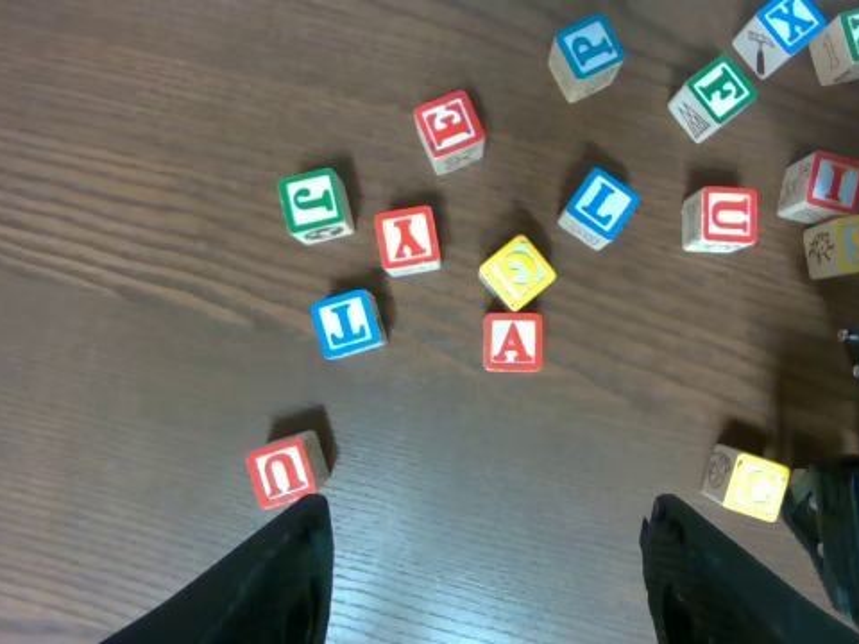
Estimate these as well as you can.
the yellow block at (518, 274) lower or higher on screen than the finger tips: higher
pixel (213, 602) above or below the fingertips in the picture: below
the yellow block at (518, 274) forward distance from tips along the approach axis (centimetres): 22
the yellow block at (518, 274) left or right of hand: right
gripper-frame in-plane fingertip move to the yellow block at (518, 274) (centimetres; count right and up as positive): [2, -4]
